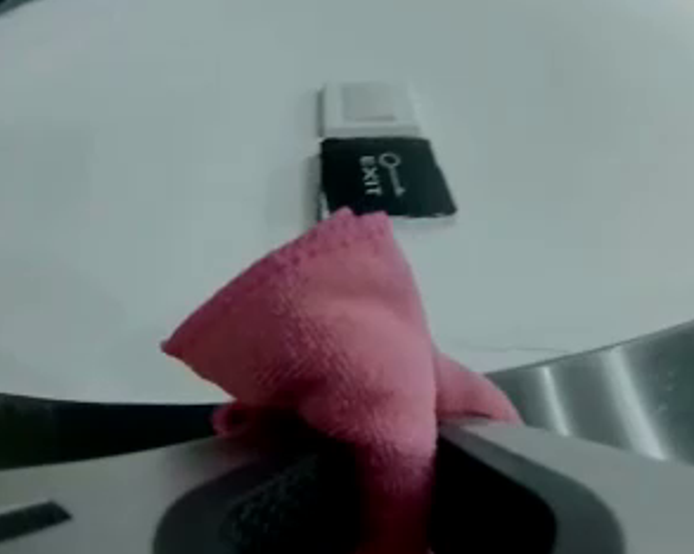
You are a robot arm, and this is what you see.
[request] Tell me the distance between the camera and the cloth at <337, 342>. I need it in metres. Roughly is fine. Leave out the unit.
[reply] 0.07
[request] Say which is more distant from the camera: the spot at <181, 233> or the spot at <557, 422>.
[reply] spot at <181, 233>
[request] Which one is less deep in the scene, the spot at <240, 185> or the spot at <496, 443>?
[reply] spot at <496, 443>
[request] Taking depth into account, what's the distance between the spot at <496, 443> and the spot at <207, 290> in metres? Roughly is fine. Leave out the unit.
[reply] 0.18
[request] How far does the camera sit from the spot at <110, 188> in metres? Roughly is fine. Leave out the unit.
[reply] 0.25
